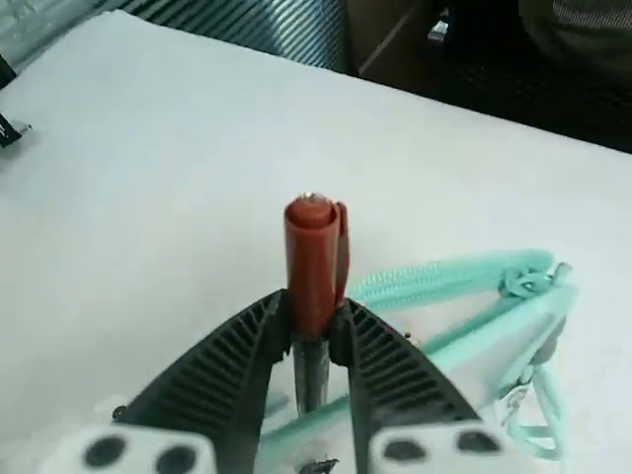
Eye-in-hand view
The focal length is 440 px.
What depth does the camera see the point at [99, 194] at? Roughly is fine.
That's 17in.
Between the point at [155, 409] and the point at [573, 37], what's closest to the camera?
Closer: the point at [155, 409]
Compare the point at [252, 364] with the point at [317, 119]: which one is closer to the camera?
Going with the point at [252, 364].
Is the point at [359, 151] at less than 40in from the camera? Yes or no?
yes
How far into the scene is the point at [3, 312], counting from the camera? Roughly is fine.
Depth: 14in.
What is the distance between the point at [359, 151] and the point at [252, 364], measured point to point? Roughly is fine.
Straight line: 14in.
